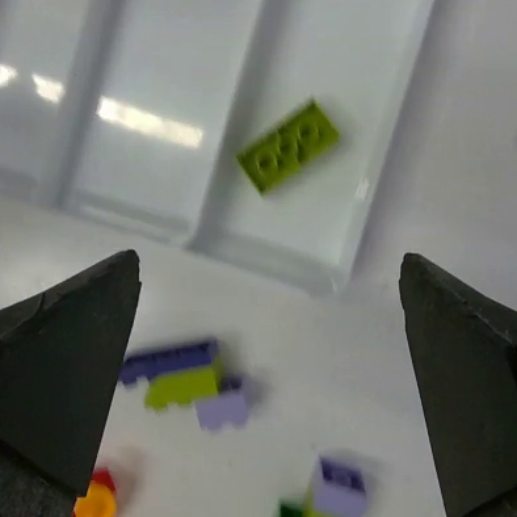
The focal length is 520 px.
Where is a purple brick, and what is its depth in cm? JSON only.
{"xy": [225, 408], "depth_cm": 32.5}
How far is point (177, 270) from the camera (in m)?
0.35
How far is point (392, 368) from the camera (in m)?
0.35
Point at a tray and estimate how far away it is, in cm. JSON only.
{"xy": [105, 97], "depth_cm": 34.5}
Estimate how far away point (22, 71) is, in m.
0.34
